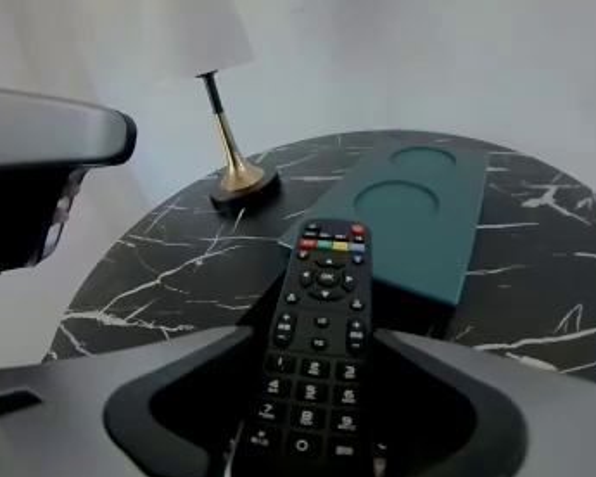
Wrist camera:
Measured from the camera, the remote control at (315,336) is 11.3cm away.
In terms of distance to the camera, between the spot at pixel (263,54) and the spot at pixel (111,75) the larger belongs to the spot at pixel (111,75).
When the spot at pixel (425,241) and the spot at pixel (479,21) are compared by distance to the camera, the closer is the spot at pixel (425,241).
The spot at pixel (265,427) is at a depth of 9.3cm.
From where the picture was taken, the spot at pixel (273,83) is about 55.2cm away.
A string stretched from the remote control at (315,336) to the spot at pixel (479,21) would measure 61.0cm.
